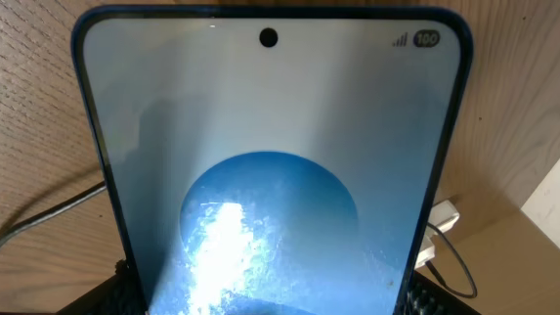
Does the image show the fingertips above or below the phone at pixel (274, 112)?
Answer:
below
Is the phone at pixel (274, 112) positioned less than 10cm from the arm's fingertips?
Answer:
yep
